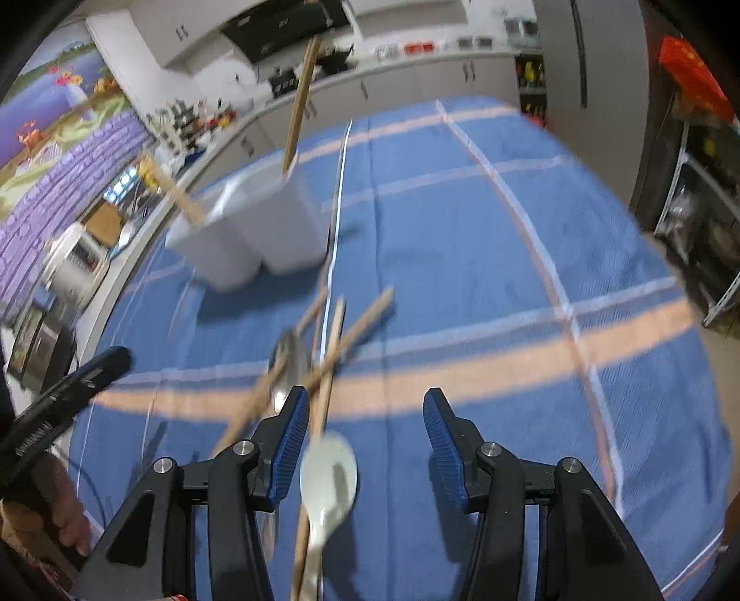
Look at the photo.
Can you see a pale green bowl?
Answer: nope
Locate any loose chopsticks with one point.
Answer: [356, 326]
